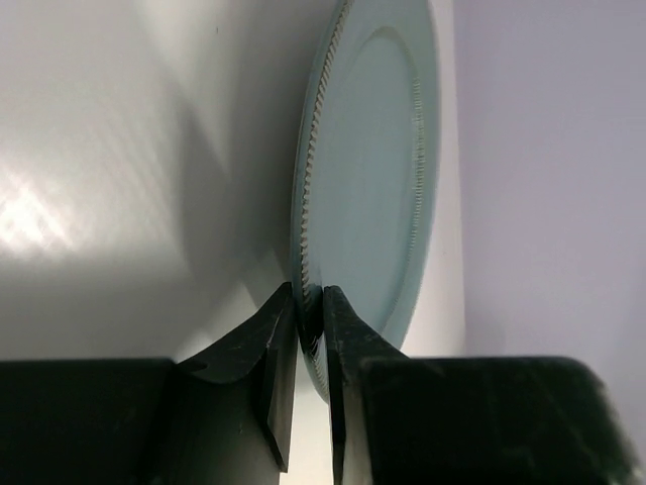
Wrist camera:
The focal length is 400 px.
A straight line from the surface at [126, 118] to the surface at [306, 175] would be 5.4 cm long.
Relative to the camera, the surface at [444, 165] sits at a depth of 41.0 cm.
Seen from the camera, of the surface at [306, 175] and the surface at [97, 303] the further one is the surface at [306, 175].
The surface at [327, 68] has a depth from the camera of 13.2 cm.
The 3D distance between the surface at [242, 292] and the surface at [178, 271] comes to 3.3 cm.
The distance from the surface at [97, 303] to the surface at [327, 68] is 10.1 cm.
